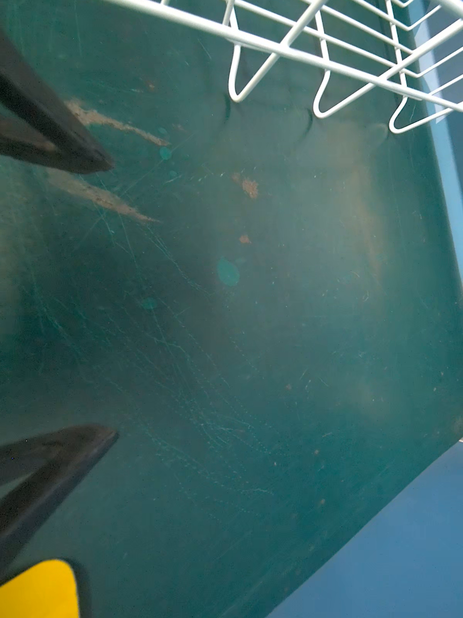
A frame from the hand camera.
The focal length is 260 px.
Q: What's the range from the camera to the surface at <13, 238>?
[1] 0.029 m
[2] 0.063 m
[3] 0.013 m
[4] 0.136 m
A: 4
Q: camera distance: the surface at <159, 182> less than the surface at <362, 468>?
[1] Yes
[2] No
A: 1
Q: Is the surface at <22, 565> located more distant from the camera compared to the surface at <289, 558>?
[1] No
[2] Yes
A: 1
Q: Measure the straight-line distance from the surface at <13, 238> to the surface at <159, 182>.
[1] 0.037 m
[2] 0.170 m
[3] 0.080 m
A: 3
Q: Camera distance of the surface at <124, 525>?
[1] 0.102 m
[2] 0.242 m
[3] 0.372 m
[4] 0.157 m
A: 4
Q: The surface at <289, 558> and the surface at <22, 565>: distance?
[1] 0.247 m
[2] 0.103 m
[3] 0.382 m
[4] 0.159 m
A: 4
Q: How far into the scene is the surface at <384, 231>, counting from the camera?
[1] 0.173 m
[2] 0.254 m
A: 2
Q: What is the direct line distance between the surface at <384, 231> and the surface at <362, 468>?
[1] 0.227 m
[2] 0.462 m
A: 1
